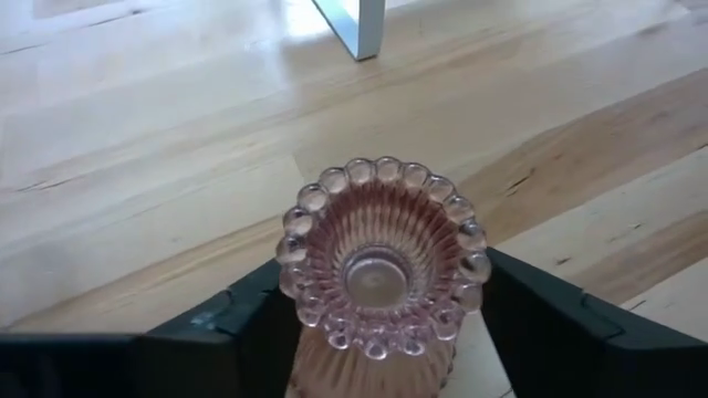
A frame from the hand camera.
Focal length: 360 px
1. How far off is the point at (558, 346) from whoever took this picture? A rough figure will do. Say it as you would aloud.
seven centimetres
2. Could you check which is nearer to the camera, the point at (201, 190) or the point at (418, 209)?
the point at (418, 209)
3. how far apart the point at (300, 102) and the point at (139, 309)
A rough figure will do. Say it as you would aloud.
thirteen centimetres
